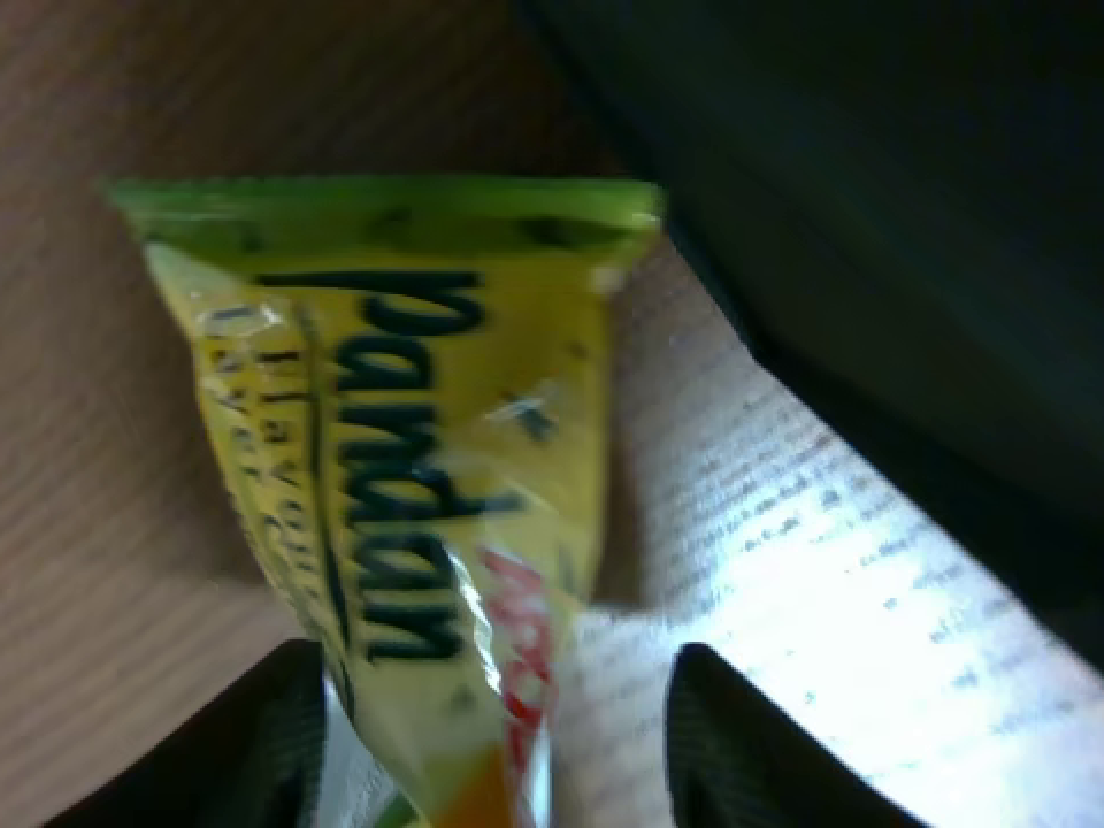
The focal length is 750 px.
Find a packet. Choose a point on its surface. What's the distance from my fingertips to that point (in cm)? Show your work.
Where the fingertips would meet: pixel (484, 680), depth ≈ 9.5 cm
Packet: pixel (385, 300), depth ≈ 7.3 cm
Ahead = object depth − fingertip depth = 7.3 − 9.5 = -2.2 cm
Right of the fingertips ≈ -0.9 cm
Down from the fingertips ≈ -4.5 cm
Total distance = √(ahead² + right² + down²) = √((-2.2)² + (-0.9)² + (-4.5)²) = 5.1 cm
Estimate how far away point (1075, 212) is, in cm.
8.7
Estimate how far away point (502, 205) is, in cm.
7.7
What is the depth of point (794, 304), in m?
0.092
